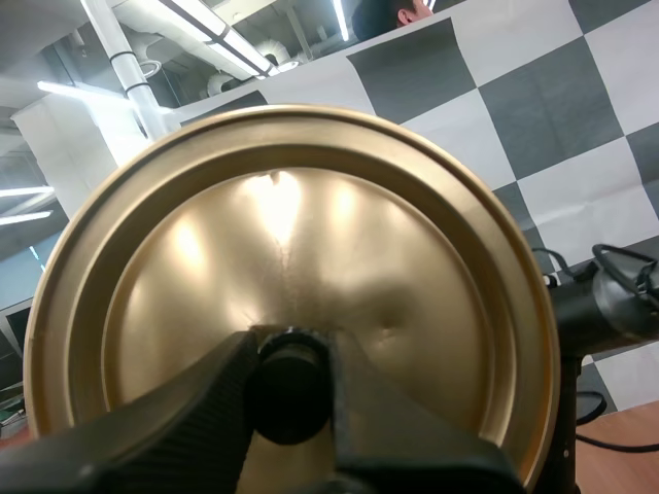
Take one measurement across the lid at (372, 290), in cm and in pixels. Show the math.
Actual span ~ 17.7 cm
Opposite edges: (51, 258), (550, 308)
Apparent span = sqrt((550 - 51)**2 + (308 - 258)**2) = 501 px
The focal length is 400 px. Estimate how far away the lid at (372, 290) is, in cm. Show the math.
Distance = focal length * actual span / apparent span = 400 * 17.7 / 501 = 14.1 cm
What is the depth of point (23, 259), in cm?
440.6
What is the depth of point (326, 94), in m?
0.659
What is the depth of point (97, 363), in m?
0.144
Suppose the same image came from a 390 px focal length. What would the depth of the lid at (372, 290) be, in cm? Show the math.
Distance = focal length * actual span / apparent span = 390 * 17.7 / 501 = 13.8 cm
